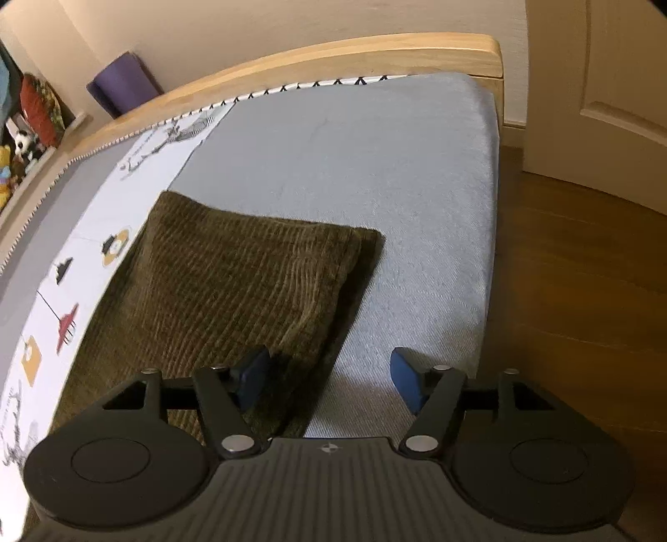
Question: How far is the bed at (x=375, y=167) from where the picture was taken? A rough figure will do. Tell me briefly.
Answer: It's roughly 25 cm from the lens.

Question: How far is the pants at (x=233, y=292) from where the picture was taken? A rough figure will do. Tell me briefly.
Answer: It's roughly 20 cm from the lens.

Question: How far is the spot at (x=328, y=363) from where the picture was taken? A rough figure will do. Tell me briefly.
Answer: It's roughly 17 cm from the lens.

Question: How far is the spot at (x=467, y=279) from where the picture was taken? A rough figure will do. Tell me briefly.
Answer: It's roughly 17 cm from the lens.

Question: How far is the spot at (x=348, y=99) from where the picture was taken? A rough figure will do. Tell me briefly.
Answer: It's roughly 32 cm from the lens.

Question: How far is the spot at (x=370, y=393) from where the picture was taken? A rough figure will do. Tell me briefly.
Answer: It's roughly 16 cm from the lens.

Question: what depth is the spot at (x=369, y=41) at
A rough figure will do. Tell me briefly.
Answer: Depth: 33 cm.

Question: What's the distance to the spot at (x=222, y=316) from the camera position? A rough figure will do. Tell me briefly.
Answer: 20 cm from the camera.

